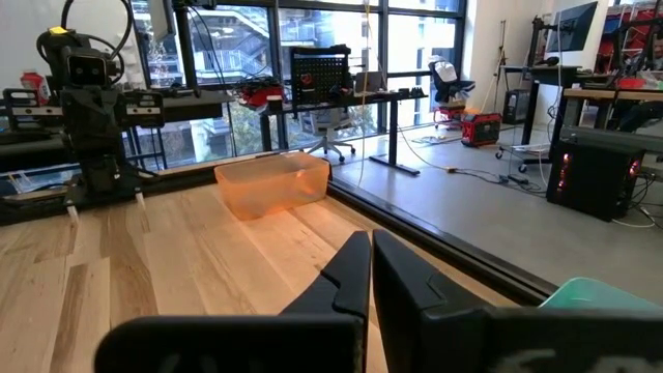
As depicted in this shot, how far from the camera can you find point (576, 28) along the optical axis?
2664 mm

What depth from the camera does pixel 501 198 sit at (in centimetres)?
271.8

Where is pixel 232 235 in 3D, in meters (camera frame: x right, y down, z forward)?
(-0.160, 0.073, 0.512)

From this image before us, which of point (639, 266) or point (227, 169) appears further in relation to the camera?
point (639, 266)

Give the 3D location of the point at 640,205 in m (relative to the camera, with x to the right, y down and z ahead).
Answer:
(2.274, 0.136, 2.504)

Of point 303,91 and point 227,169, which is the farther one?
point 303,91

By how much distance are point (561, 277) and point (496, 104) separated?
3750 millimetres

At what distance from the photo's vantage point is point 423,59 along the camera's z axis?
457.8 centimetres

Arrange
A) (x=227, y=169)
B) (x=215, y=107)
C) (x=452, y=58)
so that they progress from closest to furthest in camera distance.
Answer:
(x=227, y=169)
(x=215, y=107)
(x=452, y=58)

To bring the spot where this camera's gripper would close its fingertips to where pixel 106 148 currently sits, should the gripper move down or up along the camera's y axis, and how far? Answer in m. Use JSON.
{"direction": "up", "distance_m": 0.090}

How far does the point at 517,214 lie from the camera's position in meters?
2.428

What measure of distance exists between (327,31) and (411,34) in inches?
49.45

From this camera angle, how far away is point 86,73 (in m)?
0.485

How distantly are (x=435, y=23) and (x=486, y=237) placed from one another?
137.60 inches

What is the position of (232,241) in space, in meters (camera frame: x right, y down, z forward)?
(-0.155, 0.080, 0.495)

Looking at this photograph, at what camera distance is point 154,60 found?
2804 mm

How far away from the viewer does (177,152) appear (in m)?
3.232

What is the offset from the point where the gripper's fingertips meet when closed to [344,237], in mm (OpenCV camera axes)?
(-1, 56, 391)

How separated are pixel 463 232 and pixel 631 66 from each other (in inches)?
69.89

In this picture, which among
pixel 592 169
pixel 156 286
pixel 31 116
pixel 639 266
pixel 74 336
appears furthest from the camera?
pixel 592 169

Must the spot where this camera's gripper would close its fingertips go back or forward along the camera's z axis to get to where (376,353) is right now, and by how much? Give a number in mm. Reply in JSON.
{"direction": "forward", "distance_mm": 191}

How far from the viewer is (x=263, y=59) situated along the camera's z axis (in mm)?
3513

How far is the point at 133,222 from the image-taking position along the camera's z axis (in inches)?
22.20

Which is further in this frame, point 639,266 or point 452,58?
point 452,58

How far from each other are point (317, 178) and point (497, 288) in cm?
34.7

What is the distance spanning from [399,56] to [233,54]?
2.140 m

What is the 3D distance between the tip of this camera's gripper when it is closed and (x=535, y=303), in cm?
31.8
